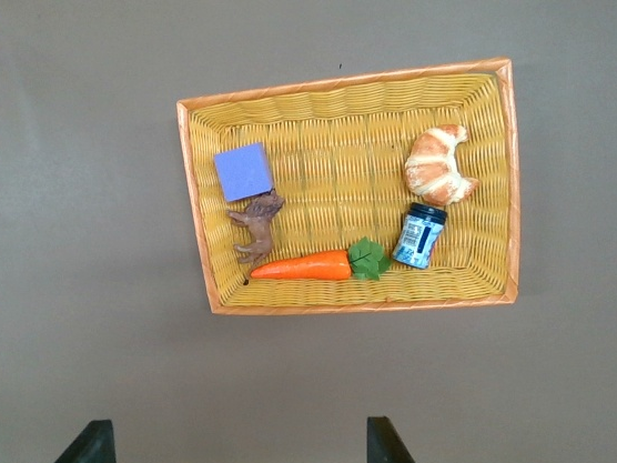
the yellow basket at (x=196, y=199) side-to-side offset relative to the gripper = left: 80 millimeters
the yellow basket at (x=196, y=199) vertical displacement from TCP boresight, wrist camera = up: 102 millimeters
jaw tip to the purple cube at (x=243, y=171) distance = 414 millimeters
